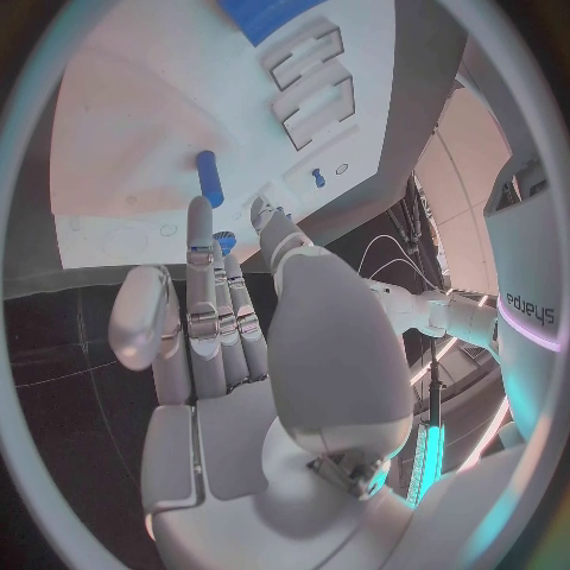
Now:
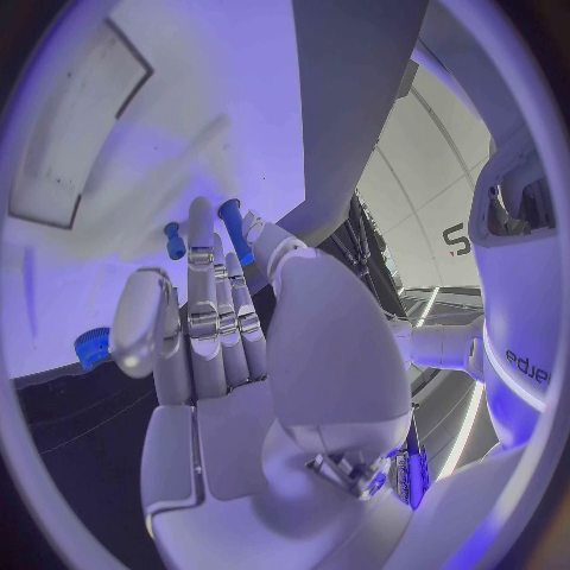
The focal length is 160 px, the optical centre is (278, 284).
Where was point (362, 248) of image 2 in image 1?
[414, 227]
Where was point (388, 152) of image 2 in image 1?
[448, 140]
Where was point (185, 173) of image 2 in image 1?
[333, 144]
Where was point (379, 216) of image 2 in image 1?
[434, 207]
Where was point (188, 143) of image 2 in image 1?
[339, 132]
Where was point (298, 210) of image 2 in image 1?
[368, 181]
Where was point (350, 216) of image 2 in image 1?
[406, 195]
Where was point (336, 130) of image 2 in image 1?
[401, 132]
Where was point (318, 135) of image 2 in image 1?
[391, 135]
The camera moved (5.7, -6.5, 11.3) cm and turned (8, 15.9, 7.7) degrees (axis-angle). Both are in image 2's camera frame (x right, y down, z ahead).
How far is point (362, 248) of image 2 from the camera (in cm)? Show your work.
Match in image 1: (414, 227)
Lens distortion: too large to triangulate
Estimated depth ≈ 61.3 cm
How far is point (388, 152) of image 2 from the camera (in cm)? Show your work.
Match in image 1: (448, 140)
Lens distortion: too large to triangulate
Estimated depth ≈ 148.5 cm
